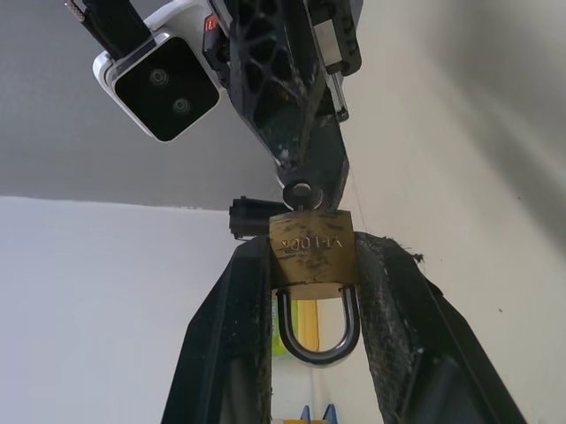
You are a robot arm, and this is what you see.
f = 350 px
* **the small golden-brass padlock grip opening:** 2.1 centimeters.
